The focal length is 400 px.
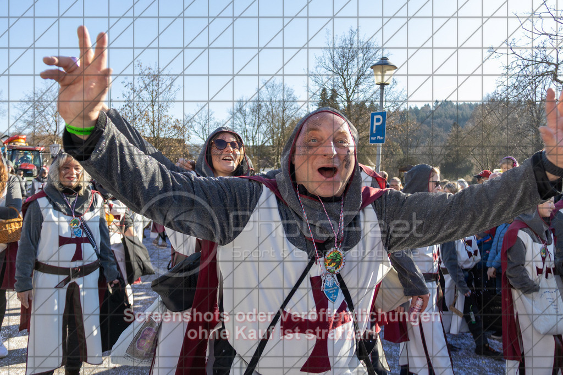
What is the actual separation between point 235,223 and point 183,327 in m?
1.18

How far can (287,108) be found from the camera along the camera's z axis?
85.2 inches

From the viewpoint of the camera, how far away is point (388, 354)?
4246mm

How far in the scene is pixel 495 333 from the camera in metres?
4.73

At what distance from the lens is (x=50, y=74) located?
3.82ft

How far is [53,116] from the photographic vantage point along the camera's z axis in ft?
6.96

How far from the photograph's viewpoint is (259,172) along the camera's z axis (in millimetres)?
2326

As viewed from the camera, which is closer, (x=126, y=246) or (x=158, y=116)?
(x=158, y=116)

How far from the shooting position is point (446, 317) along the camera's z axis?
4.97m

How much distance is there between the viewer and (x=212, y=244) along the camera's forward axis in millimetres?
2238

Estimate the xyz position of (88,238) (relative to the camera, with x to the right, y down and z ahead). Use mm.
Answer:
(-1599, 423, 3301)

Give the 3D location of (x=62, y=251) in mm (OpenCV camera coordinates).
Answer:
(-1752, 514, 3189)

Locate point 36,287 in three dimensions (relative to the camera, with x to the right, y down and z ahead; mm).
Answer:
(-1925, 789, 3127)

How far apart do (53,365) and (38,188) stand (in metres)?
5.35

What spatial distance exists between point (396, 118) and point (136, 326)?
2.03 m

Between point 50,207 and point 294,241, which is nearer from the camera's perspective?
point 294,241

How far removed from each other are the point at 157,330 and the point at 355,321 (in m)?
1.37

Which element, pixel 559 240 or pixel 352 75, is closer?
pixel 352 75

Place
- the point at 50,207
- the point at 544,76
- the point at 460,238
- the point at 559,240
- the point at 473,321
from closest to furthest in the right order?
the point at 460,238, the point at 544,76, the point at 50,207, the point at 559,240, the point at 473,321

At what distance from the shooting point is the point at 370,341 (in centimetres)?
197

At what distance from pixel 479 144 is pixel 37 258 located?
3.27 m

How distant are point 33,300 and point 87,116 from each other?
267 cm

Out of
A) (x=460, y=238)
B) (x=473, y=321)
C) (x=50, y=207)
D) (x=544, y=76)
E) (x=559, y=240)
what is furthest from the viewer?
(x=473, y=321)
